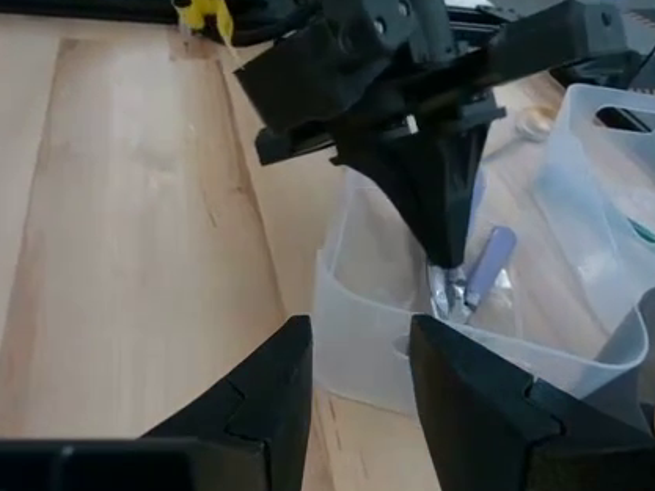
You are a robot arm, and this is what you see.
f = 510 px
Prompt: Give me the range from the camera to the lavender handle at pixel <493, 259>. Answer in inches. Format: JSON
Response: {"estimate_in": 13.3}

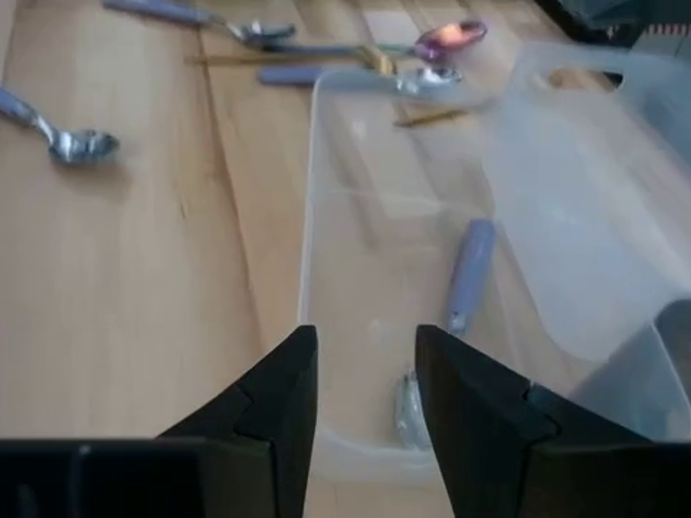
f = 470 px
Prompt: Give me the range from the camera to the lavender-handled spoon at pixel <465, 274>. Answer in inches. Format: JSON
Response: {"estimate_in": 11.0}

